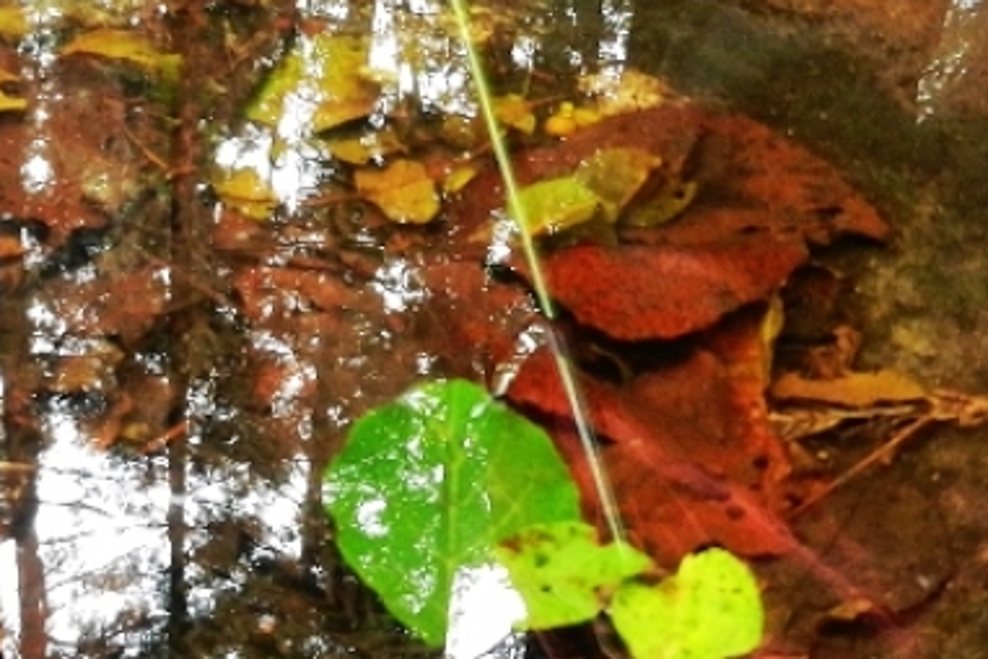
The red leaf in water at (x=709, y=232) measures 59mm across.
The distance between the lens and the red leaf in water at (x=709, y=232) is 552mm.
